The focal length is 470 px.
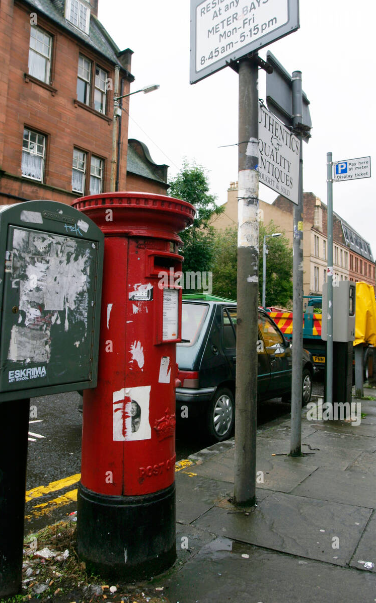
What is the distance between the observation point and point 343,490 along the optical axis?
391 centimetres

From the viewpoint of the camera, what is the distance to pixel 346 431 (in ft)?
20.1

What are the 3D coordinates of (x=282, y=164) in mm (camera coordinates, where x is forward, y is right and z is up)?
(4197, 838, 1220)

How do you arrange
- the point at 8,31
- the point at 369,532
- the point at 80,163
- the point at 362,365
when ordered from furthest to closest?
the point at 80,163, the point at 8,31, the point at 362,365, the point at 369,532

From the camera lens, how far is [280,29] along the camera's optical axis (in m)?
3.10

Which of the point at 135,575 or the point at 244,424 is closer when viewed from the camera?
the point at 135,575

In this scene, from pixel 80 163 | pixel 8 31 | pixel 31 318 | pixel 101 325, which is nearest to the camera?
pixel 31 318

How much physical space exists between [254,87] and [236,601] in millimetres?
3273

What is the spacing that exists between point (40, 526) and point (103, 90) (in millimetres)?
19341

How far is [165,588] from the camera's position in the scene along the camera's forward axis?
2.48m

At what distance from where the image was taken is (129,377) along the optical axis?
2585 millimetres

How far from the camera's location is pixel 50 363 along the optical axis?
7.43 feet

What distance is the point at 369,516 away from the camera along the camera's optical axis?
3.39 meters

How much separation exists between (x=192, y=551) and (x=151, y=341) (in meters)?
1.34

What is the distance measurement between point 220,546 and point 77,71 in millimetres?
18842

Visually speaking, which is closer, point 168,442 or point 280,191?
point 168,442

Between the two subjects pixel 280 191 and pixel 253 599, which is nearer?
pixel 253 599

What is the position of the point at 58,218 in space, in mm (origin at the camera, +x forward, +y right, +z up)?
(2290, -632, 403)

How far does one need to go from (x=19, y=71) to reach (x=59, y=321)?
52.2 feet

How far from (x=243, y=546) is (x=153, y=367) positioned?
130 centimetres

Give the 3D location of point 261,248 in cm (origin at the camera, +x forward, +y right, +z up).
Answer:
(3725, 586, 423)

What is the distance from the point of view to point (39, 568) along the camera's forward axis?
263 cm

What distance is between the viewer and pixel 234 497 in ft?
11.6
